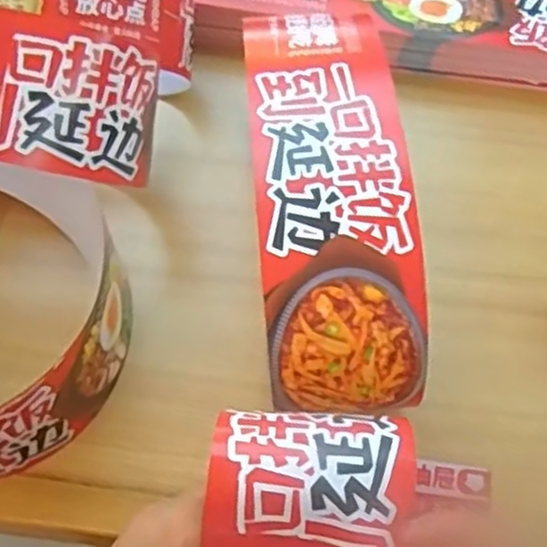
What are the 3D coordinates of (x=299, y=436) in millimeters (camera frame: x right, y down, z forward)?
(11, 65, 279)

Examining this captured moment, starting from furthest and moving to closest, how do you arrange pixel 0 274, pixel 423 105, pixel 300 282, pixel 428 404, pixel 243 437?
pixel 423 105
pixel 0 274
pixel 428 404
pixel 300 282
pixel 243 437

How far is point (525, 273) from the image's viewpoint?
1.581 feet

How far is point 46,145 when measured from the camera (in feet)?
1.295

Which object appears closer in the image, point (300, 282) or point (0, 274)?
point (300, 282)

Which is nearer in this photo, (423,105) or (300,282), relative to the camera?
(300,282)

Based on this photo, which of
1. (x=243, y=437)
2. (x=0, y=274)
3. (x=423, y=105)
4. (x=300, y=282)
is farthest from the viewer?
(x=423, y=105)

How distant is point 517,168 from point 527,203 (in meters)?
0.029

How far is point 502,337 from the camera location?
1.495 feet

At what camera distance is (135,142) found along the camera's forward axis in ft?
1.414

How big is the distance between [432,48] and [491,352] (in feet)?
0.798

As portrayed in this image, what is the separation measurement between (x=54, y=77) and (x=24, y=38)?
2.3cm

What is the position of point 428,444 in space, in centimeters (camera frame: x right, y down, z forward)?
(9.4, 10.4, 42.2)

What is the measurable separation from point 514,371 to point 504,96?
9.33 inches

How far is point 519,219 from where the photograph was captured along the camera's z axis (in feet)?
1.637

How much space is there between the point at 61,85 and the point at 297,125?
0.128 metres

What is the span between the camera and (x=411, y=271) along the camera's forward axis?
345 mm

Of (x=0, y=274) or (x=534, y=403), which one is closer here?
(x=534, y=403)

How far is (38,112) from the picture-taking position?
38.8 centimetres

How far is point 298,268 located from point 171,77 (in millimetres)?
225

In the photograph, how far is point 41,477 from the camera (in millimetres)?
412

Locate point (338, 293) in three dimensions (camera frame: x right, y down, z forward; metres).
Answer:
(0.032, 0.010, 0.345)

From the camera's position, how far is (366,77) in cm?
39.8
